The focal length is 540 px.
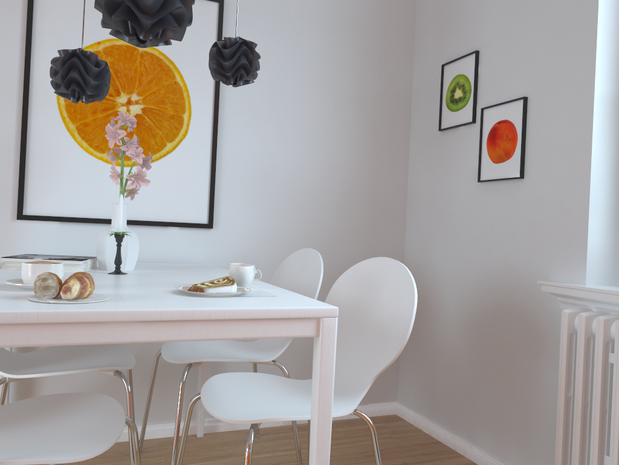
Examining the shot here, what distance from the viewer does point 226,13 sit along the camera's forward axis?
2473 millimetres

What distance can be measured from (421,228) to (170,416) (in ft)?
4.92

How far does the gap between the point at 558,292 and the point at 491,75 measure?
983 mm

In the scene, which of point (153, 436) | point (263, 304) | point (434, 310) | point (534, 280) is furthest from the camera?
point (434, 310)

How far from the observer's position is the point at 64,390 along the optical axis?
7.33 ft

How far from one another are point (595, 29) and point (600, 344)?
1.06 metres

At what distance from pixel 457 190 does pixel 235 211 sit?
1.03m

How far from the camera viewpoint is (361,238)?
275 cm

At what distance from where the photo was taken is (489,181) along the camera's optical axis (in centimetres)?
227

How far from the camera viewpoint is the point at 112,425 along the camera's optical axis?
51.0 inches

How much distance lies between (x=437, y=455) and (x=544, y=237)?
105 centimetres

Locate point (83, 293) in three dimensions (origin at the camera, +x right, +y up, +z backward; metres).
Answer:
(-0.45, -0.14, -1.15)

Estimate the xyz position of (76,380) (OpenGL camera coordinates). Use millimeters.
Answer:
(-912, -646, -2252)

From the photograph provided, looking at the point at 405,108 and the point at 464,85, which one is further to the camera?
the point at 405,108

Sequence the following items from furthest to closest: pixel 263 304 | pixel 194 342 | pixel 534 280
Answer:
1. pixel 194 342
2. pixel 534 280
3. pixel 263 304

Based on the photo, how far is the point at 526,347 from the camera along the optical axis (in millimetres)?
2063

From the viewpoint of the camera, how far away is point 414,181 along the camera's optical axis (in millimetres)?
2794

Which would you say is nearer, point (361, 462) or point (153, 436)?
point (361, 462)

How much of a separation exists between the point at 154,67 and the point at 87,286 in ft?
4.76

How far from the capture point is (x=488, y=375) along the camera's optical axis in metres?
2.24

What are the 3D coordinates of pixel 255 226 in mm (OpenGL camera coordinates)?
(-180, -1, -2539)

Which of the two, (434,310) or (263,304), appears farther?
(434,310)

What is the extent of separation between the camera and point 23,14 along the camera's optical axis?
2158 mm
